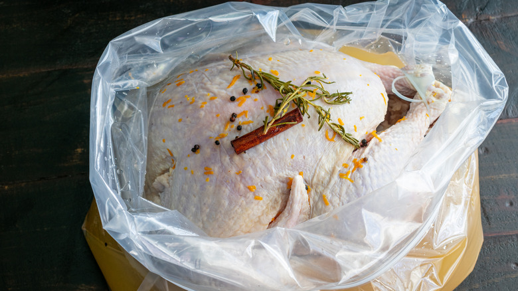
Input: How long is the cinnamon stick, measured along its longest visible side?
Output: 8.2 cm
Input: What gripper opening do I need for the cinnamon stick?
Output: 1.5 cm
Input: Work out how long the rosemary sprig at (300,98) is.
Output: 17.3 cm
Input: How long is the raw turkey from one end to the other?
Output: 33.8 cm
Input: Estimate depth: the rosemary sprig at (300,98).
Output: 60.4 cm
